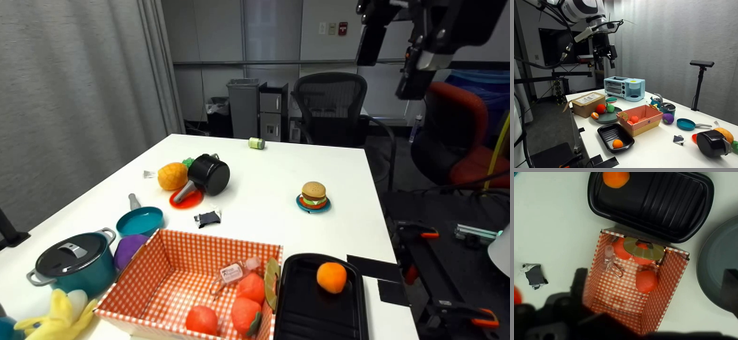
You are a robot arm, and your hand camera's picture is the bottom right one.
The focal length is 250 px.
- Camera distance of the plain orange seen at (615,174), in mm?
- Roughly 494 millimeters from the viewpoint.
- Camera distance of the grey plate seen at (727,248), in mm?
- Roughly 572 millimeters from the viewpoint.
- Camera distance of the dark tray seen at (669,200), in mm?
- Roughly 539 millimeters from the viewpoint.
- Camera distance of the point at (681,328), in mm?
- Roughly 686 millimeters from the viewpoint.
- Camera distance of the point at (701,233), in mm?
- Roughly 571 millimeters from the viewpoint.
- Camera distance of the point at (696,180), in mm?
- Roughly 511 millimeters from the viewpoint.
